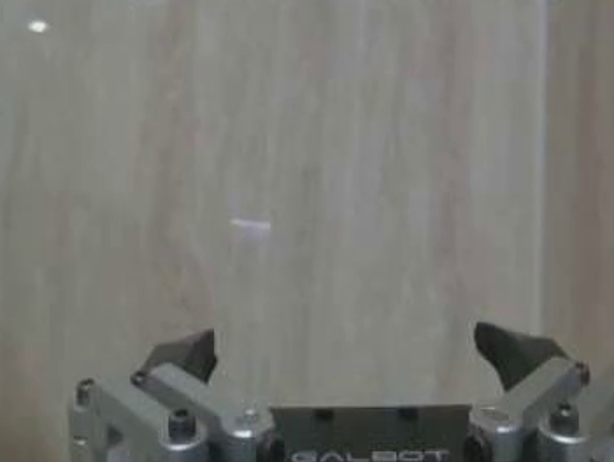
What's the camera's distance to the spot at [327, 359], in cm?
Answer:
51.4 centimetres.
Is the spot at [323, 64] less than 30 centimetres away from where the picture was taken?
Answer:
no
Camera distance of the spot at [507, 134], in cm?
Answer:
54.6 centimetres.
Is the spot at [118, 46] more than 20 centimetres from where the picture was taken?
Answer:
yes
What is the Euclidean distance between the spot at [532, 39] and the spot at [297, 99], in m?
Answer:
About 0.243 metres, straight-line.
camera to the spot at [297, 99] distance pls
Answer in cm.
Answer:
About 52.7 centimetres from the camera.
